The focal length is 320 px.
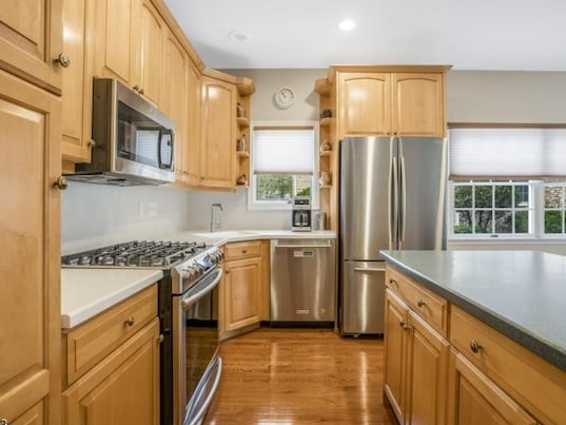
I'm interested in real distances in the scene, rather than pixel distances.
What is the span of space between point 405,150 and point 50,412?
284cm

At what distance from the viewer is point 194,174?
2.83 meters

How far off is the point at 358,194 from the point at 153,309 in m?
2.03

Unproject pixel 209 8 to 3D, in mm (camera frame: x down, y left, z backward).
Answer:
(-1628, 589, -2530)

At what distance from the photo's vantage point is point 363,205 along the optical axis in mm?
2856

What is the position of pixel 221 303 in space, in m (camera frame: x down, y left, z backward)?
(0.74, 0.50, -2.64)

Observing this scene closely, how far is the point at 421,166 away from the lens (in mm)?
2843

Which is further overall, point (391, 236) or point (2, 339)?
point (391, 236)

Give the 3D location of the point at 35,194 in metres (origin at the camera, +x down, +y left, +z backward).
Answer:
(-0.04, 0.57, -0.75)

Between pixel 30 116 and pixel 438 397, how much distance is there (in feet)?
5.00

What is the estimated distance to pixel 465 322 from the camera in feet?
3.33

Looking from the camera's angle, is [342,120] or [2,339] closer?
[2,339]

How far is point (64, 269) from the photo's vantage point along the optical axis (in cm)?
140

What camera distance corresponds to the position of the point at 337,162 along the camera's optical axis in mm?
3043

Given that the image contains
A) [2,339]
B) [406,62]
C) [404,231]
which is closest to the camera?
[2,339]

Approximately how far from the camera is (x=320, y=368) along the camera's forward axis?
2.33 meters

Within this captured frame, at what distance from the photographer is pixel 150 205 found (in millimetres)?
2663

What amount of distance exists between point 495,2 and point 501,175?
72.3 inches

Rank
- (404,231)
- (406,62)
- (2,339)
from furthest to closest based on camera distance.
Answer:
(406,62) > (404,231) > (2,339)

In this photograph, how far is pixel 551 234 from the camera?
11.9 ft

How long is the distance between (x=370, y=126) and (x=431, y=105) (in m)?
0.62

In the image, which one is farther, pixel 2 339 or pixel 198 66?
pixel 198 66

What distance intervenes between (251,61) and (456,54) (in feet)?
7.00
